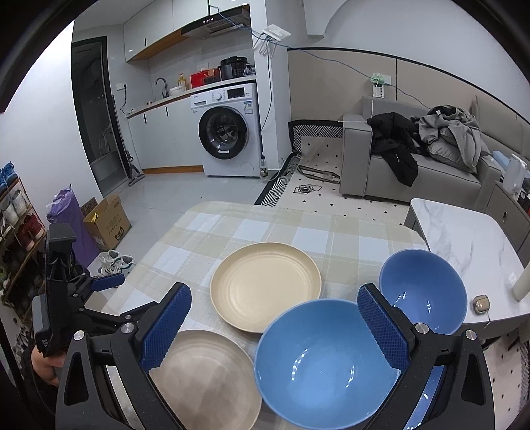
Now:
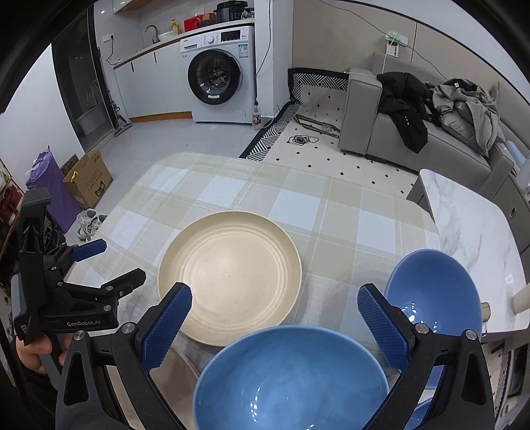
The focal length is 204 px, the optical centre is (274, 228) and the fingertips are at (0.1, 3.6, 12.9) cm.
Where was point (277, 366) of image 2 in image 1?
[310, 341]
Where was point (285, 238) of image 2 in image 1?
[307, 258]
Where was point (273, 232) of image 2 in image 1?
[297, 255]
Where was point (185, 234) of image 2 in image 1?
[227, 261]
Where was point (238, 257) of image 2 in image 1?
[273, 276]
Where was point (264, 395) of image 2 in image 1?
[301, 367]
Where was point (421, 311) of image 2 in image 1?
[419, 312]
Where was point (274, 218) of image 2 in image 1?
[295, 246]
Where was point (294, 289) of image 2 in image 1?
[316, 292]
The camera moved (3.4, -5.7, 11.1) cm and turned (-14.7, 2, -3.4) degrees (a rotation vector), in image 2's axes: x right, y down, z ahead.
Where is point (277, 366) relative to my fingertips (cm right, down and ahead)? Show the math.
In image 1: (310, 341)
Lens distortion: too large to triangulate
Estimated depth ≈ 19.6 cm
Right of the camera ≈ 0.4 cm
Down from the camera ≈ 16.1 cm
Offset = (right, down, depth) − fingertips = (0.4, 16.1, 19.6) − (0.1, 3.6, 12.9) = (0.3, 12.5, 6.7) cm
Would the fingertips close on that exact spot? no
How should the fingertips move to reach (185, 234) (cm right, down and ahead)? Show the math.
In image 1: (227, 261)
Lens distortion: too large to triangulate
Estimated depth ≈ 31.7 cm
Right of the camera ≈ -14.7 cm
Down from the camera ≈ 1.0 cm
Offset = (right, down, depth) − fingertips = (-14.7, 1.0, 31.7) − (0.1, 3.6, 12.9) = (-14.8, -2.6, 18.8) cm
Would the fingertips close on that exact spot? no
